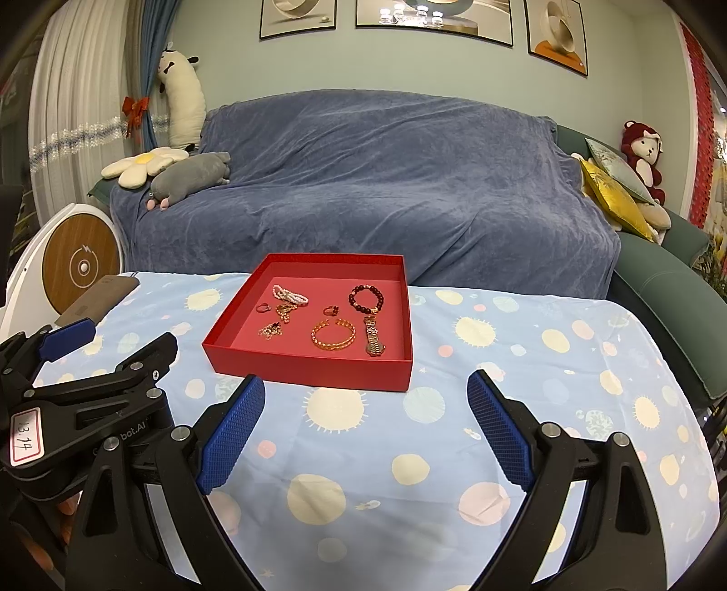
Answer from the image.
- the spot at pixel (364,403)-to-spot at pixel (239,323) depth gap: 9 cm
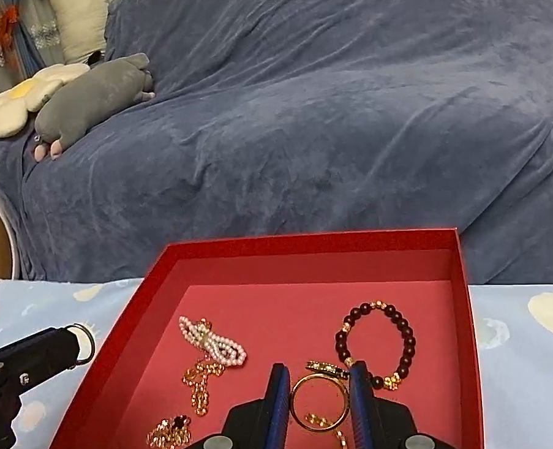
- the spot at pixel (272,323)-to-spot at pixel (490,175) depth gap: 30 cm
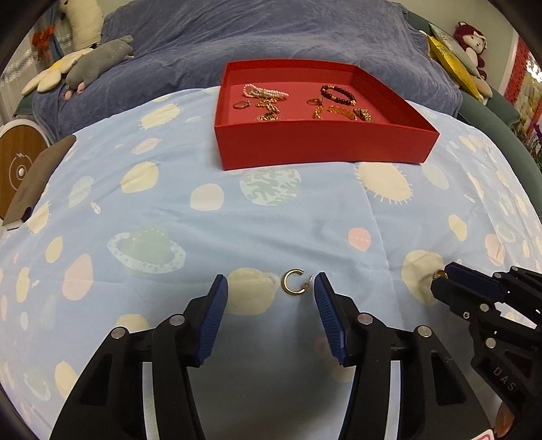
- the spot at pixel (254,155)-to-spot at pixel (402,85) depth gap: 45 cm
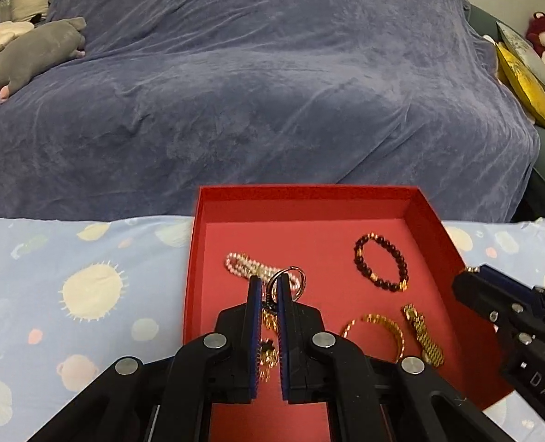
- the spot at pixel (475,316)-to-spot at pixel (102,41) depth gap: 62 cm
